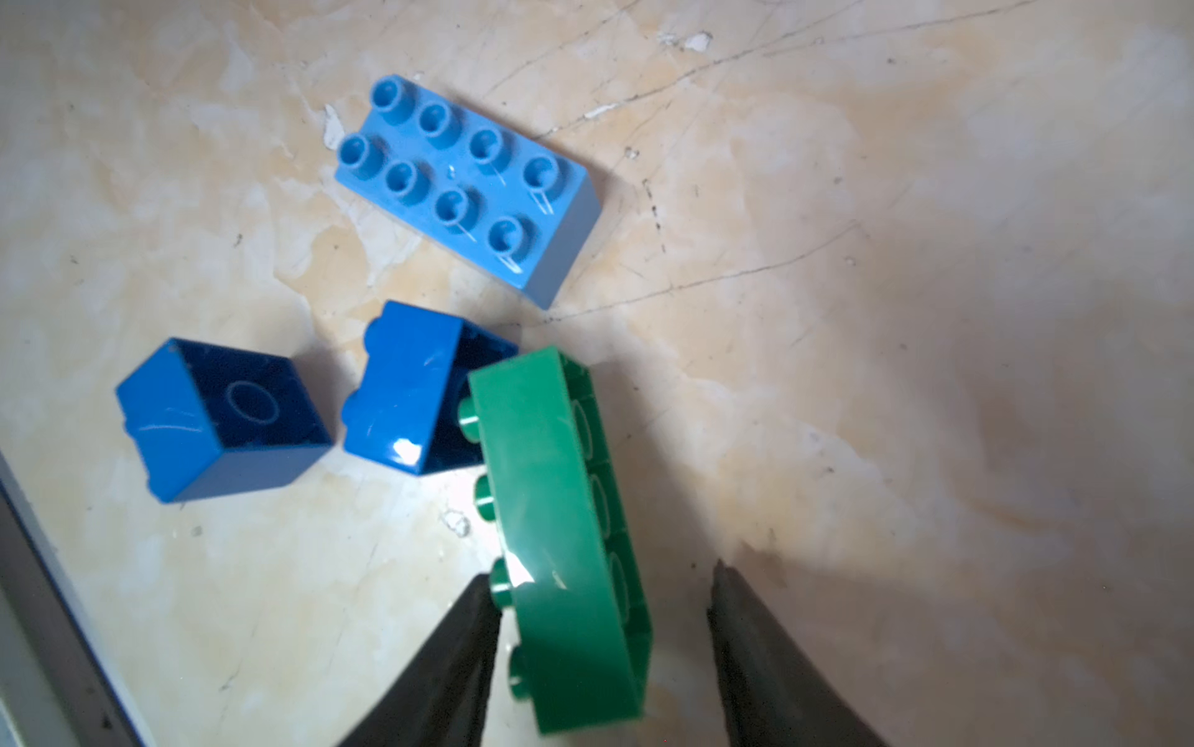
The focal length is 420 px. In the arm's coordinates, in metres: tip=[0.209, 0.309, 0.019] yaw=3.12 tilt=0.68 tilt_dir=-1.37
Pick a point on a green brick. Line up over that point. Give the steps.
Green brick: pixel (561, 537)
Spot straight below the gripper: (603, 605)
Error right in the image ≈ -0.004 m
Error up in the image ≈ 0.017 m
Image right, in the arm's axes = (cos(yaw), sin(yaw)) = (cos(3.12), sin(3.12)) = (-1.000, 0.022)
Image up, in the arm's axes = (-sin(yaw), cos(yaw)) = (-0.022, -1.000)
Move = error right × image right + error up × image up = -0.004 × (-1.000, 0.022) + 0.017 × (-0.022, -1.000) = (0.004, -0.017) m
Target = tip + move = (0.209, 0.309) + (0.004, -0.017) = (0.213, 0.292) m
Distance to move = √(0.004² + (-0.017)²) = 0.017 m
Already lined up (within 0.02 m)? 0.017 < 0.02, so yes
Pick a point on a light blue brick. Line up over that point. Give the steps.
Light blue brick: pixel (465, 184)
Spot straight below the gripper: (603, 605)
Error right in the image ≈ -0.035 m
Error up in the image ≈ 0.094 m
Image right, in the arm's axes = (cos(yaw), sin(yaw)) = (cos(3.12), sin(3.12)) = (-1.000, 0.022)
Image up, in the arm's axes = (-sin(yaw), cos(yaw)) = (-0.022, -1.000)
Move = error right × image right + error up × image up = -0.035 × (-1.000, 0.022) + 0.094 × (-0.022, -1.000) = (0.033, -0.095) m
Target = tip + move = (0.209, 0.309) + (0.033, -0.095) = (0.242, 0.214) m
Distance to move = √(0.033² + (-0.095)²) = 0.101 m
Already lined up (within 0.02 m)? 0.101 ≥ 0.02, so no
